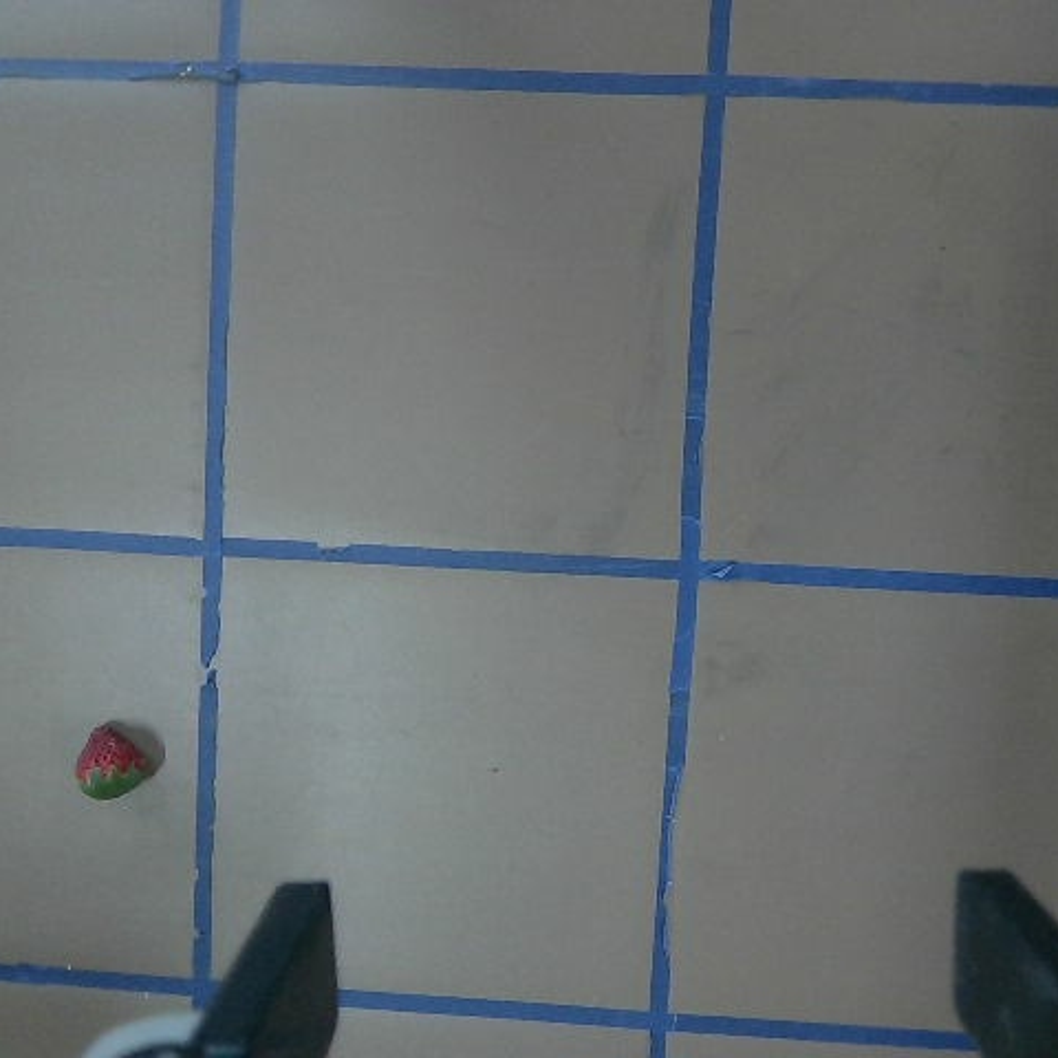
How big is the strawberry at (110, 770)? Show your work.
Actual span ≈ 3.1 cm
Edge pixels: (87, 746), (130, 790)
Apparent span = √((130 − 87)² + (790 − 746)²) = 62 px
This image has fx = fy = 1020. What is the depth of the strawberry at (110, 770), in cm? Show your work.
Distance = focal length × actual span / apparent span = 1020 × 3.1 / 62 = 51.0 cm
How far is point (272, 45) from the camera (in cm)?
50.9
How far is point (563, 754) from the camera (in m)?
0.529
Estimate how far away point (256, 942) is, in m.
0.127
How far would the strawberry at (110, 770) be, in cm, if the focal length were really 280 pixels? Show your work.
Distance = focal length × actual span / apparent span = 280 × 3.1 / 62 = 14.0 cm
